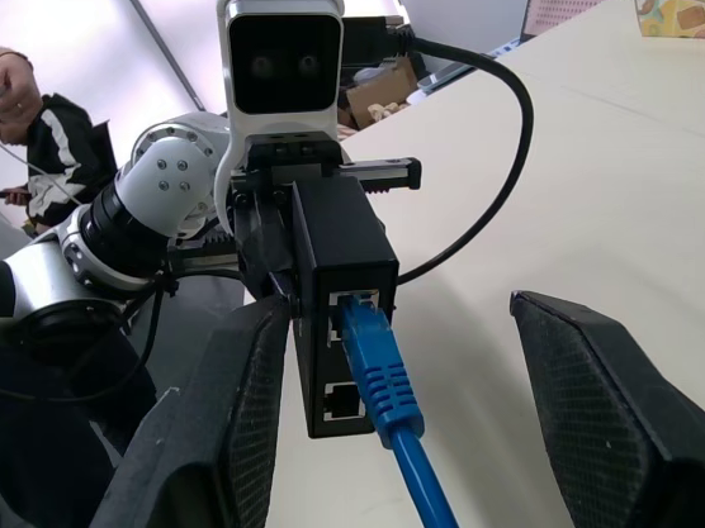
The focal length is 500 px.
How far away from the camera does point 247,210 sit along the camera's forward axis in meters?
0.18

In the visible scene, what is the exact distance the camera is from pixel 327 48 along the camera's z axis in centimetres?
17.6

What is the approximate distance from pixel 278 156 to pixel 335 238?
6.3 cm

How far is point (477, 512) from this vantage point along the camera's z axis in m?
0.23

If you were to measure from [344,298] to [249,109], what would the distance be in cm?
9.6

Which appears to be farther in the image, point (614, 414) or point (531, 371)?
point (531, 371)

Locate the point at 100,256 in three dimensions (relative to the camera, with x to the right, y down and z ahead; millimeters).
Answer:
(-152, -5, 301)

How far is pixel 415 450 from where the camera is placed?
9.2cm

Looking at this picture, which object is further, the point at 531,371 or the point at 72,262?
the point at 72,262

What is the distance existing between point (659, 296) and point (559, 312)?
246 mm

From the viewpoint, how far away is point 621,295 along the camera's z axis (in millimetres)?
299

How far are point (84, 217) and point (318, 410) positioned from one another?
231mm

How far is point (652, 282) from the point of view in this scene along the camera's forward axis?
0.30 m

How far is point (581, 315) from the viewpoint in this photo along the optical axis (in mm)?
81

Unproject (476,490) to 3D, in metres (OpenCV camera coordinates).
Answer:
(0.060, 0.110, 0.242)

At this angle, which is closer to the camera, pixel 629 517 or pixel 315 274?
pixel 629 517

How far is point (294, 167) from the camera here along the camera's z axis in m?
0.18

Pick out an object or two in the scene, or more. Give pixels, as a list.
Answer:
- blue Ethernet cable (377,367)
- person (28,100)
